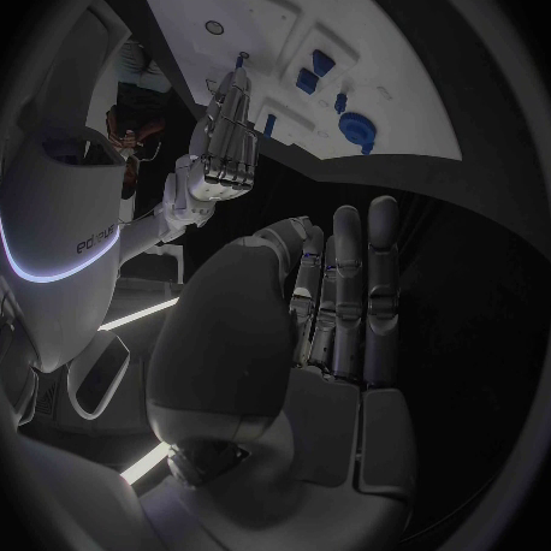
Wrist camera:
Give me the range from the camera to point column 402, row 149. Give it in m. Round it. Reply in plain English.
Point column 402, row 149 lies at roughly 0.17 m from the camera.
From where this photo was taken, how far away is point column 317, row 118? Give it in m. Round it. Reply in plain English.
The distance between the lens and point column 317, row 118 is 0.22 m.
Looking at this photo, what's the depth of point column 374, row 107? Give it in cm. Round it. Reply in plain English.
Point column 374, row 107 appears at a camera distance of 14 cm.
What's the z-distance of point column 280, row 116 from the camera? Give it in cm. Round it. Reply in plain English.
Point column 280, row 116 appears at a camera distance of 23 cm.
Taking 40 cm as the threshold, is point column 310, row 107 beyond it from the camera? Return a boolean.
false
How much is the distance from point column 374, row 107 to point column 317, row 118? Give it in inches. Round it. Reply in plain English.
The distance separating point column 374, row 107 and point column 317, row 118 is roughly 4 in.
